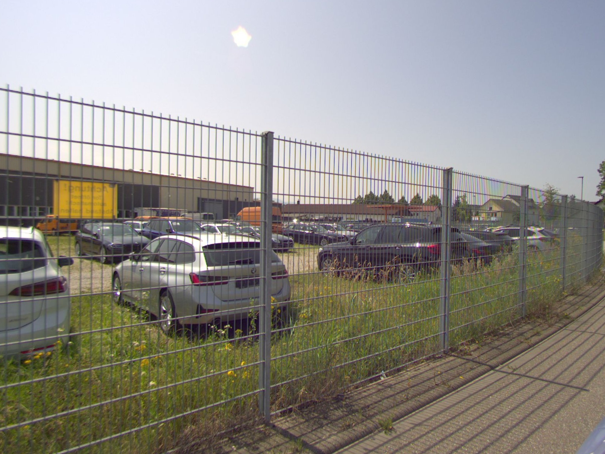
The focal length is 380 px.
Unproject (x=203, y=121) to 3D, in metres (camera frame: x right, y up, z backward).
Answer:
(-0.65, 0.67, -2.53)

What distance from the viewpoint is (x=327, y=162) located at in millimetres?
3180

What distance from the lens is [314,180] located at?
3037mm

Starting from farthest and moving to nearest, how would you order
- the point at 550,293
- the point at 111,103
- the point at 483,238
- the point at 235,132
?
the point at 550,293
the point at 483,238
the point at 235,132
the point at 111,103

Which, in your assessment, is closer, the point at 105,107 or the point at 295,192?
the point at 105,107

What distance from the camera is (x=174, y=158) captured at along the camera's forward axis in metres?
2.41

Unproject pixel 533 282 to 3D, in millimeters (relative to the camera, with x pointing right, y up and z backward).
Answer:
(3968, -922, -6507)

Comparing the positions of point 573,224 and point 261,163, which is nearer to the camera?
point 261,163

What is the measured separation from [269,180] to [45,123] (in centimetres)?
135

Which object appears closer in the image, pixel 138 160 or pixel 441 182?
pixel 138 160

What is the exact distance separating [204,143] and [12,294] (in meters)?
2.69

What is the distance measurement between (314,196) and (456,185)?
209 cm

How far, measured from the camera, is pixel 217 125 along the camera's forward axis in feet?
8.46

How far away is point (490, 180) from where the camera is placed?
5.10 m

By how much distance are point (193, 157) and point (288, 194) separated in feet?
2.51

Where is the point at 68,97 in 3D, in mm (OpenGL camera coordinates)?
(-1302, 693, -2164)

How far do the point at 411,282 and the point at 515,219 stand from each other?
194 cm

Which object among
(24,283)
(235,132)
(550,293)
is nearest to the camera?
(235,132)

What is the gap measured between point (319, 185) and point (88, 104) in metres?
1.67

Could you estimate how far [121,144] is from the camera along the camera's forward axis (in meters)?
2.21

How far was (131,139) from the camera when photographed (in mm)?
2195

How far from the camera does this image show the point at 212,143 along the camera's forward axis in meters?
2.57

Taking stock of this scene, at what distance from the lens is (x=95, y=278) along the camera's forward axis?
36.1 feet
